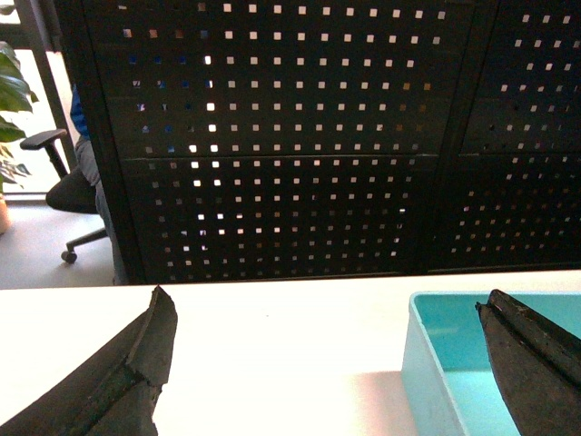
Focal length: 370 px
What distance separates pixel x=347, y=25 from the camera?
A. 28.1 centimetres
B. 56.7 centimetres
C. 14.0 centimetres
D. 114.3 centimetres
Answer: B.
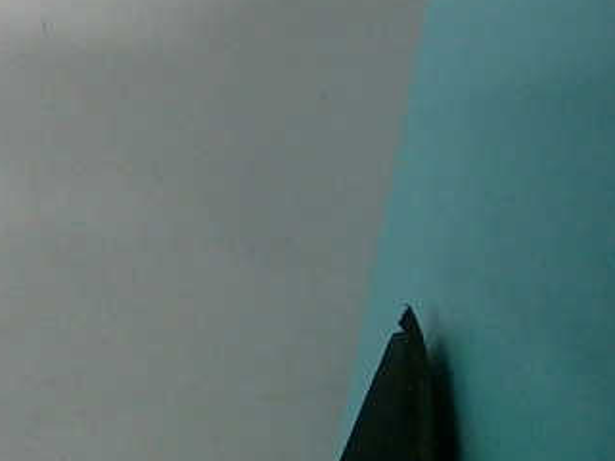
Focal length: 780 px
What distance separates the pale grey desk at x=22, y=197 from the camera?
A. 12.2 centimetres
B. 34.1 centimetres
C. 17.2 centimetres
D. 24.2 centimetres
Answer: D.
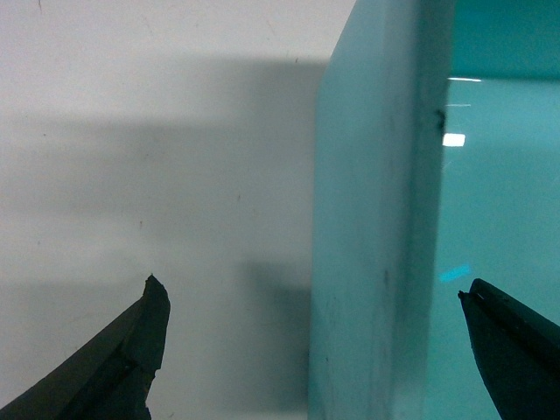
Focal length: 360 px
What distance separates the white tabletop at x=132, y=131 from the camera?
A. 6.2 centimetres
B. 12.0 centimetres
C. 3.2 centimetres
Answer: B.
